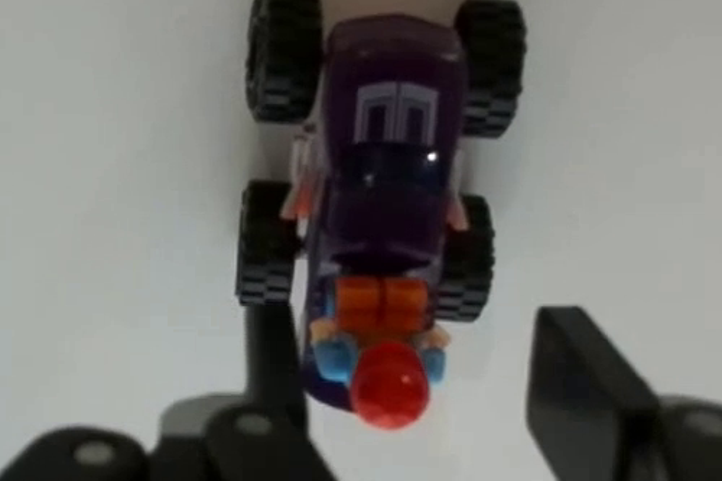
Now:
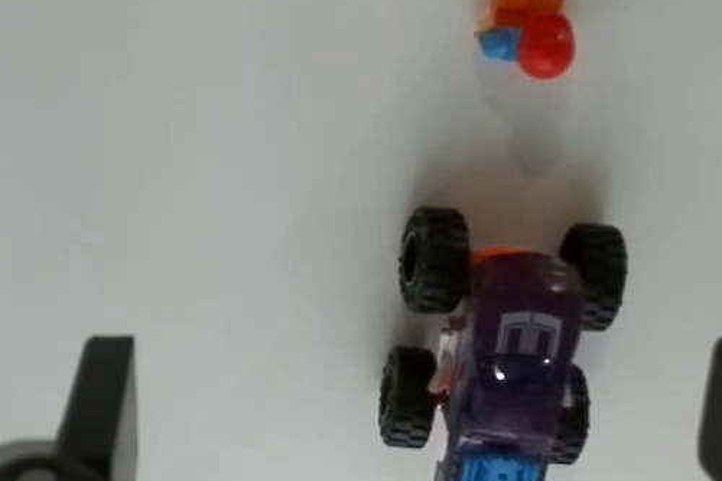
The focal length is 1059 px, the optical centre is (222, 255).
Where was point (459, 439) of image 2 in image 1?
[320, 269]
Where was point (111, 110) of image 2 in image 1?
out of view
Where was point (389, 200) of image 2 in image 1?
out of view
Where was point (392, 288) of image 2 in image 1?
[239, 104]
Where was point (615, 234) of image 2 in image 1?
[511, 5]
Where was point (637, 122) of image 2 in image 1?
out of view
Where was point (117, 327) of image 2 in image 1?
out of view
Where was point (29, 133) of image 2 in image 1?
out of view
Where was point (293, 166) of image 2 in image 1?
out of view
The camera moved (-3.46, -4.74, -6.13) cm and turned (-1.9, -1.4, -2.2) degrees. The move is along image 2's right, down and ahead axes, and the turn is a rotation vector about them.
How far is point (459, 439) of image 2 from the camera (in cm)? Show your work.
In image 1: (320, 269)
Lens distortion: small
Without the rotation = (320, 269) rotated by (1.9, 1.4, 2.2) degrees = (346, 238)
Disparity in y = 238 − 439 = -201 px
Pixels from centre = 238 − 255 = -17 px
Depth = (focal length × move down − pixels from centre × move ahead) / disparity = (1059 × (-4.74) − (-17) × (-6.13)) / (-201) = (-5019.66 − 104.21) / (-201) = -5123.87 / (-201) = 25.5 cm
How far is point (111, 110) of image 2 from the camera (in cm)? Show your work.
In image 1: out of view, so can't triangulate
Depth ≈ 27.1 cm
